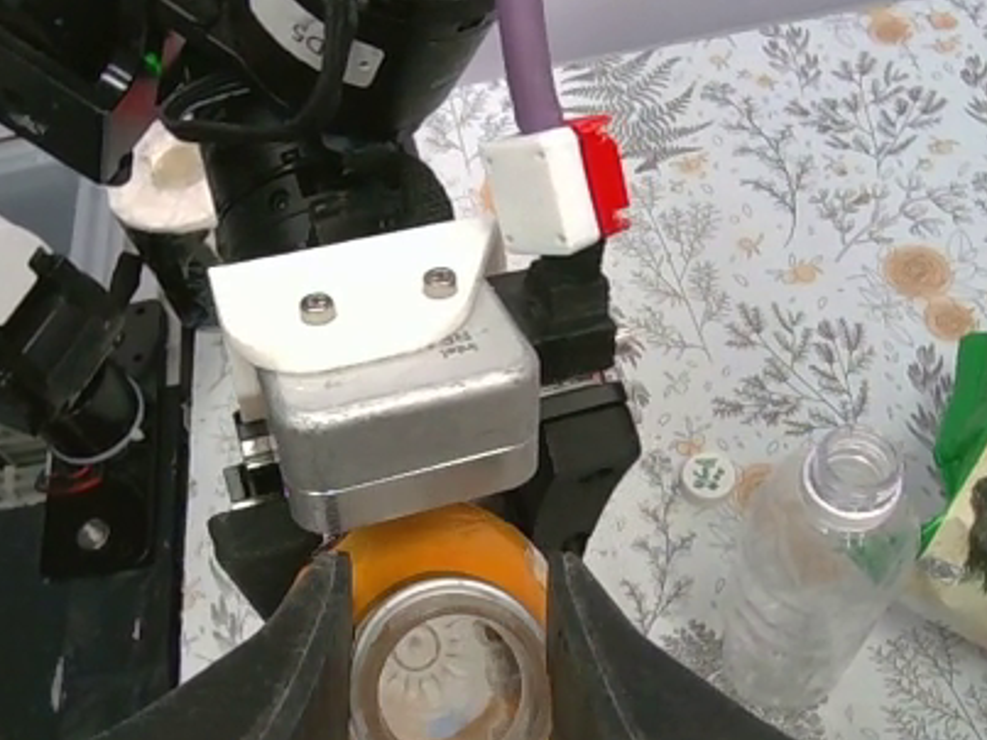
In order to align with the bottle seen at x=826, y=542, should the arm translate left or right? Right.
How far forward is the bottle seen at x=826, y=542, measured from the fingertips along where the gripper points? 10.5cm.
